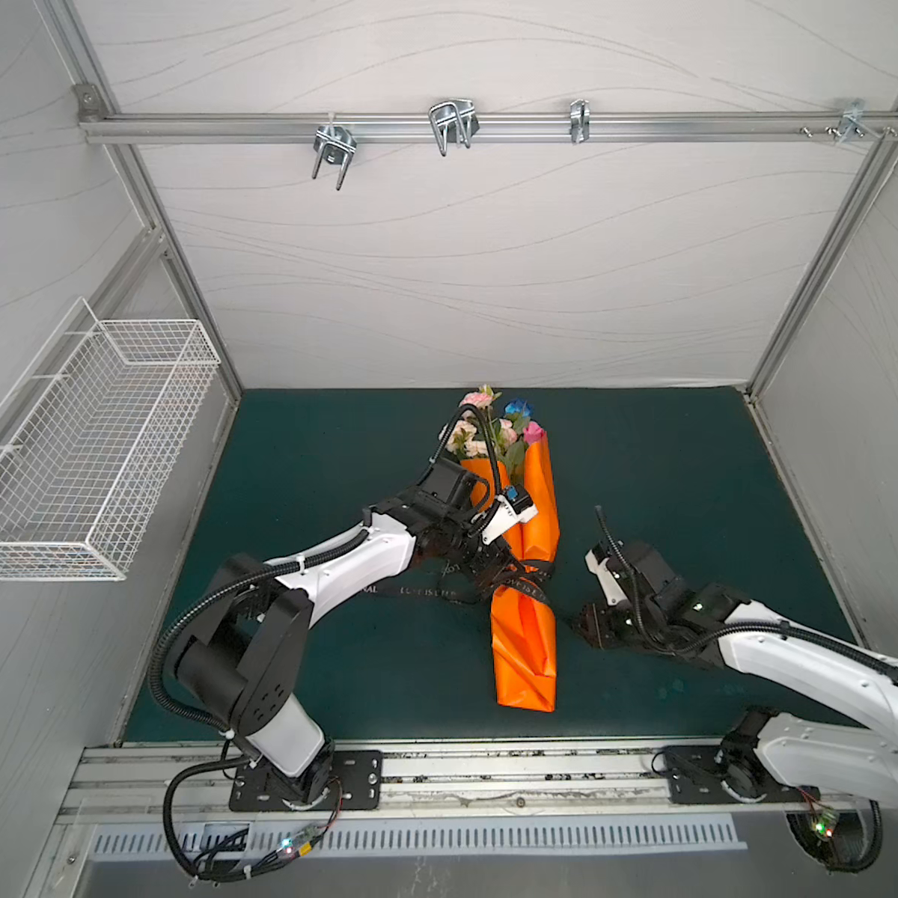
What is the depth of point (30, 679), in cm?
68.6
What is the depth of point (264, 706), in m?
0.460
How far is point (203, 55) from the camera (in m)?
0.771
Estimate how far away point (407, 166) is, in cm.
88.3
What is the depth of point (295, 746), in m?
0.611
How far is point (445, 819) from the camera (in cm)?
73.0
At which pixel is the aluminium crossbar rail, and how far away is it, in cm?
(91, 127), 78.7 cm
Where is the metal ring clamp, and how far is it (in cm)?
(580, 125), 80.0 cm
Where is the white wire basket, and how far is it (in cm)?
(67, 477), 69.6 cm
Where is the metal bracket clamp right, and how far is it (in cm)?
(853, 121), 78.2 cm
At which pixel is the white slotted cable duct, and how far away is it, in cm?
(689, 830), 72.3 cm
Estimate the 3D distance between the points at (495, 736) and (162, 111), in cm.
105.1
